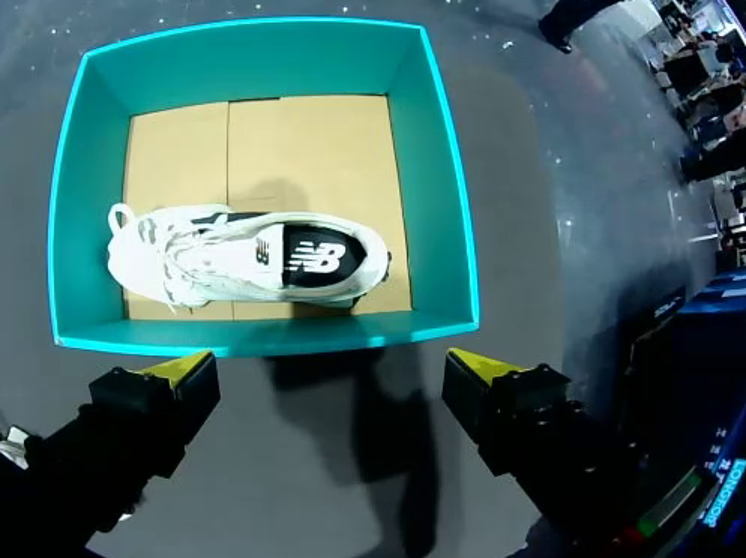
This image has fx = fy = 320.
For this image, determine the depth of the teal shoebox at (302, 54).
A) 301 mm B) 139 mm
A)
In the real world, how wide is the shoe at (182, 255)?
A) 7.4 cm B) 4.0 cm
A)
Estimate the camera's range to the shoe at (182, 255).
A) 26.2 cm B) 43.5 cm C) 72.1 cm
A)
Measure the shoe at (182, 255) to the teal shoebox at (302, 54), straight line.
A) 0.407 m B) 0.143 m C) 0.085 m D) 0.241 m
D)
